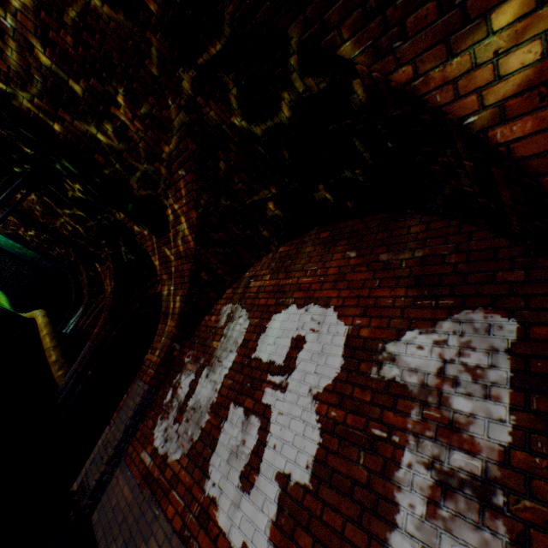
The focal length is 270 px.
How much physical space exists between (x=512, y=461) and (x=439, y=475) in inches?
13.3

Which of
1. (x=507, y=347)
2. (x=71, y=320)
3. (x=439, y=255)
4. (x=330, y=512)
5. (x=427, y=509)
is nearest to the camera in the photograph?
(x=427, y=509)

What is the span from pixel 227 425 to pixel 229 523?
0.72m

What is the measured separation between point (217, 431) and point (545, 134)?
3.13 m

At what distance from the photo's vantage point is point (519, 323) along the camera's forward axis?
155 centimetres

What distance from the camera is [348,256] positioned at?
9.22 feet

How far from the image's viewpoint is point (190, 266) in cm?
391

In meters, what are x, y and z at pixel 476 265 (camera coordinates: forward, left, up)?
(1.89, -1.39, 0.06)

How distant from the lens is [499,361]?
4.95ft

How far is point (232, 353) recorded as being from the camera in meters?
3.24

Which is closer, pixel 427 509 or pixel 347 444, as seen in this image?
pixel 427 509

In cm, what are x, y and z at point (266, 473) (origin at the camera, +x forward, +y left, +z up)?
(208, 6, -152)

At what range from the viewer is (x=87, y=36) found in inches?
92.9

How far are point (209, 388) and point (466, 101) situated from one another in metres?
3.29

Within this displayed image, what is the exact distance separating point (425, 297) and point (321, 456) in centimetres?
134

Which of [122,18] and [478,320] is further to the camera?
[122,18]

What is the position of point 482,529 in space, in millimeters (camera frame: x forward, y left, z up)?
(1224, -931, -1141)

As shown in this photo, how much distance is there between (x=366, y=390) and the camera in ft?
6.30

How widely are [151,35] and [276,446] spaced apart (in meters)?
3.40

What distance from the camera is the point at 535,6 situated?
110 cm

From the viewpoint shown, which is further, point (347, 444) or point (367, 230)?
point (367, 230)

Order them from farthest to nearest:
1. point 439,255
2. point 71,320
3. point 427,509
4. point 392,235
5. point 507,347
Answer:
point 71,320
point 392,235
point 439,255
point 507,347
point 427,509

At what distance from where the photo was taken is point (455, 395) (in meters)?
1.56
